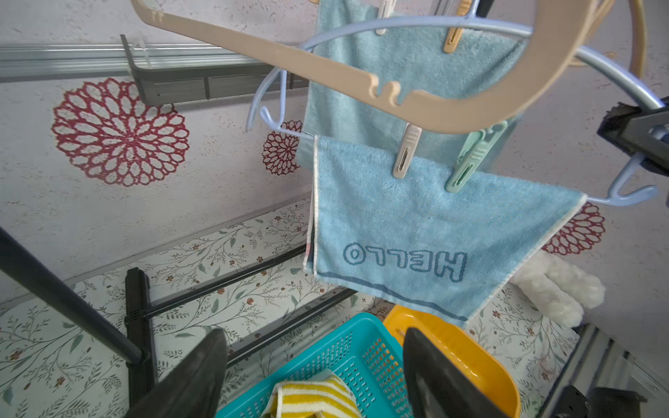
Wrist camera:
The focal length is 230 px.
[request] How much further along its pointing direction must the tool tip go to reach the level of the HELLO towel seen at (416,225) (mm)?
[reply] 199 mm
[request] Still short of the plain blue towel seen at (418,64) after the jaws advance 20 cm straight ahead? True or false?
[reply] True
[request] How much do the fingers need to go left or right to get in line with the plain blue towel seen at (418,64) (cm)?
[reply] 12.9 cm to the right
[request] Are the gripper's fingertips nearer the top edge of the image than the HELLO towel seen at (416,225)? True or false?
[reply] False
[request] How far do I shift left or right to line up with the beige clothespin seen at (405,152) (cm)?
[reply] 9.2 cm to the right
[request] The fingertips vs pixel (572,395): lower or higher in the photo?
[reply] Higher
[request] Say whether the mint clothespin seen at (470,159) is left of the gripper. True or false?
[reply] False
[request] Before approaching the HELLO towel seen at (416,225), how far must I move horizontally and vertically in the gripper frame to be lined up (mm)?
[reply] 128 mm to the right, 69 mm down
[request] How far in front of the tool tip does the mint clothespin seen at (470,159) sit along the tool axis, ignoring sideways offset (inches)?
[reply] 6.3 in
